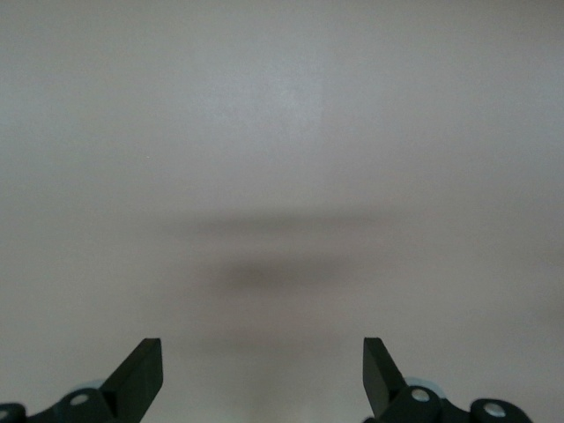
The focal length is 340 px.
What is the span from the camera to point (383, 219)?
55.6 centimetres

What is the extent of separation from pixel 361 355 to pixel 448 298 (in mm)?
179

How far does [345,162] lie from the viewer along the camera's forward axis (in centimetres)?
53.8

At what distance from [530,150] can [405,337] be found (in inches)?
14.49

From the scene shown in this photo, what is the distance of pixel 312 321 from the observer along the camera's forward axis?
58.7 centimetres

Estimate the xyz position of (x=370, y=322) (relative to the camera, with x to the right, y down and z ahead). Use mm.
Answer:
(148, 184, 589)

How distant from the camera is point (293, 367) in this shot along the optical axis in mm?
603

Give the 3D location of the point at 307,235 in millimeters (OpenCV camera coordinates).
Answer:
(36, 33, 559)

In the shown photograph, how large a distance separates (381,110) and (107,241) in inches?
19.12

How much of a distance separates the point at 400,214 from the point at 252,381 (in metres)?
0.389

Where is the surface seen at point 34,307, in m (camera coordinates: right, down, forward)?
(-0.425, 0.156, 0.575)

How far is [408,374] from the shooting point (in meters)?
0.608

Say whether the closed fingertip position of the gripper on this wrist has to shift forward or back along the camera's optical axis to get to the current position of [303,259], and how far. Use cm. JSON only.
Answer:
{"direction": "forward", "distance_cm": 40.2}

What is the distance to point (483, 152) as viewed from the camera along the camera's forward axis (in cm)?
53.7

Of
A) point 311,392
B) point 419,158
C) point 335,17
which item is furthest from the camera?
point 311,392

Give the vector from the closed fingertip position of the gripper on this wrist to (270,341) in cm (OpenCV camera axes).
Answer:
(-1.5, 15.7, 42.9)

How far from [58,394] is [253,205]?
0.490 m

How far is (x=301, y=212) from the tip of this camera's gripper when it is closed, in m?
0.395

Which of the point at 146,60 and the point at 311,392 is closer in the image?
the point at 146,60

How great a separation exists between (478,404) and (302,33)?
51.8 centimetres

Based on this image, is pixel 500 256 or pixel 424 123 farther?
pixel 500 256

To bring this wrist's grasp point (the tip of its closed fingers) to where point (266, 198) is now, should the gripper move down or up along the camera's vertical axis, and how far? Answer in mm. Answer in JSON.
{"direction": "up", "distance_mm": 89}

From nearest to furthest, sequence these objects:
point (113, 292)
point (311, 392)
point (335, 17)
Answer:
point (335, 17) → point (113, 292) → point (311, 392)

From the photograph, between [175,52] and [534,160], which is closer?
[175,52]

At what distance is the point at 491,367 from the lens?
60.8 cm

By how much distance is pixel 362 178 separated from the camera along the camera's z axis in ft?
1.780

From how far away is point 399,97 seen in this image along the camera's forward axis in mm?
520
